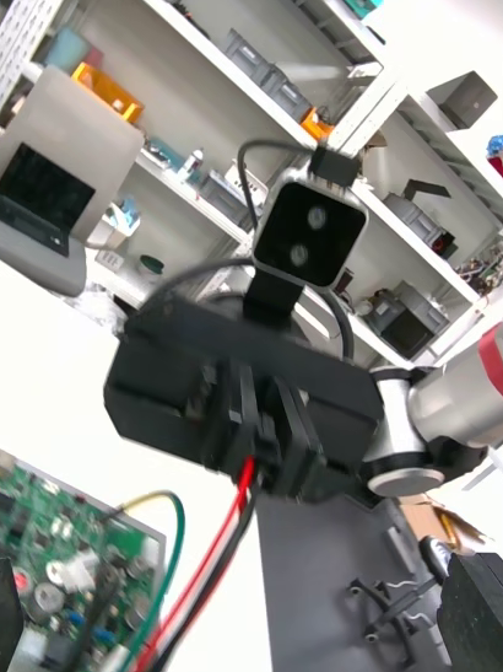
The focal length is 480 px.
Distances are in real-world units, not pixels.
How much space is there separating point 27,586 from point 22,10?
2336mm

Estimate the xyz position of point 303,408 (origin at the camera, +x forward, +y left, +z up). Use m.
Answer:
(0.179, -0.019, -0.027)

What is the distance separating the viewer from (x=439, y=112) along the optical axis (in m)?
2.379

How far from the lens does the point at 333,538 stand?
2462 millimetres

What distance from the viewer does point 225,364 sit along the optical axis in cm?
20.1

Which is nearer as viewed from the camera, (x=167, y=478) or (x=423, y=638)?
(x=167, y=478)

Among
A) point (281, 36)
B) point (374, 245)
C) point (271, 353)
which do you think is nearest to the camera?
point (271, 353)

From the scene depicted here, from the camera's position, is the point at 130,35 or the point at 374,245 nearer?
the point at 130,35

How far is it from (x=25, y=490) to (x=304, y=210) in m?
0.316

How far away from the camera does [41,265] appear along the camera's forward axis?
146.4 centimetres

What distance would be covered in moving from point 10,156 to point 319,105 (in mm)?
1594

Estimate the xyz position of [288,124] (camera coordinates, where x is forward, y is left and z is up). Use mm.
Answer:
(2189, -166, 944)

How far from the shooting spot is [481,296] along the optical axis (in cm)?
276.1

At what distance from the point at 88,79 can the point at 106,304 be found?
976 millimetres

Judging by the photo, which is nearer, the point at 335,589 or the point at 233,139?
the point at 335,589

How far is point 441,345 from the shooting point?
9.577 ft

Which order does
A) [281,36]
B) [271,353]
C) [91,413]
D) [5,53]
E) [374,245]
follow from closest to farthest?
[271,353] < [91,413] < [5,53] < [281,36] < [374,245]

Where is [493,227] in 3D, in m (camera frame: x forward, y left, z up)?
(2.934, -1.457, 0.648)

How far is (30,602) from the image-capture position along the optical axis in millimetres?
304

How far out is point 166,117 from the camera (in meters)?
2.486

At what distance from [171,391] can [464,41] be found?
3.003m

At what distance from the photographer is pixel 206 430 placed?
20.2 cm

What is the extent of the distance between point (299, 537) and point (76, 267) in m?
1.593
